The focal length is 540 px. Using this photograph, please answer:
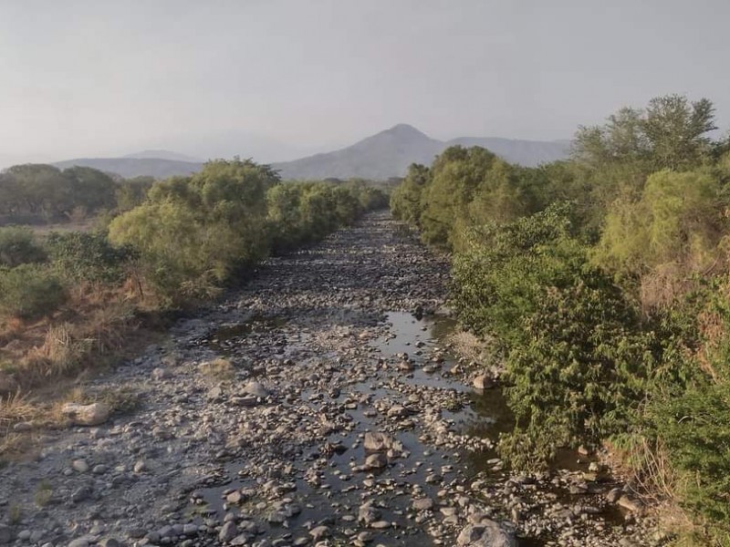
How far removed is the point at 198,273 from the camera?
3803cm

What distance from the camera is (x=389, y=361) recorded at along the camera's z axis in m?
23.4

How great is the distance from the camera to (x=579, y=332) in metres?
14.5

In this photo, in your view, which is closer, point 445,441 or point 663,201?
point 445,441

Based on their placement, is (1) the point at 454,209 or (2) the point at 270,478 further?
(1) the point at 454,209

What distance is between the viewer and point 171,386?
20922 millimetres

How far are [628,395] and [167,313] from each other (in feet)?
81.8

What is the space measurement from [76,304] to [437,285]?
75.7 feet

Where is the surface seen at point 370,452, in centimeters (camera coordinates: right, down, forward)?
(17, 513, 1547)

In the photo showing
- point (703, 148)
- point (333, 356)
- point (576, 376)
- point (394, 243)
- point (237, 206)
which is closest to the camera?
point (576, 376)

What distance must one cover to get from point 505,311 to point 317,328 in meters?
14.2

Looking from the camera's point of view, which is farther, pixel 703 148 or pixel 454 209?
pixel 454 209

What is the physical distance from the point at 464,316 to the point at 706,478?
1238 cm

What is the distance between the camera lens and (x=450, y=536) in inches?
456

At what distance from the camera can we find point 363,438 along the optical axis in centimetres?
1628

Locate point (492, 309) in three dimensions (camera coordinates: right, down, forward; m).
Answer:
(4.15, 1.17, 17.62)

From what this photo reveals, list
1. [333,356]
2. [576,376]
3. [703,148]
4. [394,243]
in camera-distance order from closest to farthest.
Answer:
[576,376] → [333,356] → [703,148] → [394,243]

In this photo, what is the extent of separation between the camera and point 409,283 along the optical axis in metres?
40.5

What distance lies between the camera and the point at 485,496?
13000 millimetres

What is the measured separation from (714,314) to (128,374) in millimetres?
20602

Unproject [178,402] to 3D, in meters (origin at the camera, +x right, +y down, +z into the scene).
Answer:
(-6.67, 4.62, 19.34)

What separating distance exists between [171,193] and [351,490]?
3350 centimetres

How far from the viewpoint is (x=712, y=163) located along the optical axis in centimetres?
3088
